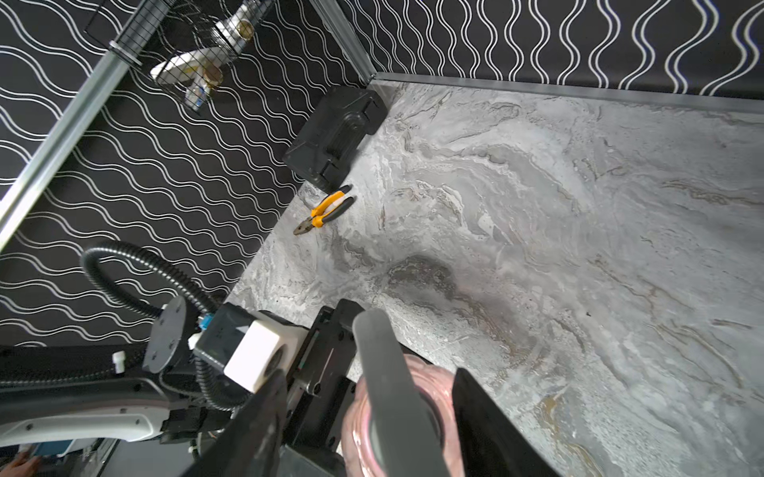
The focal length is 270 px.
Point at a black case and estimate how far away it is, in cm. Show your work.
Position in the image: (348, 115)
Opposite edges: (306, 179), (365, 89)
Size in pixels = √((365 − 306)² + (179 − 89)²) = 108 px
Physical size ≈ 23.1 cm
Depth = focal length × physical size / size in pixels = 270 × 23.1 / 108 = 57.8 cm
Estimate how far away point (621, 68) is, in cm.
37.1
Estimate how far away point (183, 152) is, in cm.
57.8
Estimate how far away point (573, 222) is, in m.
0.341
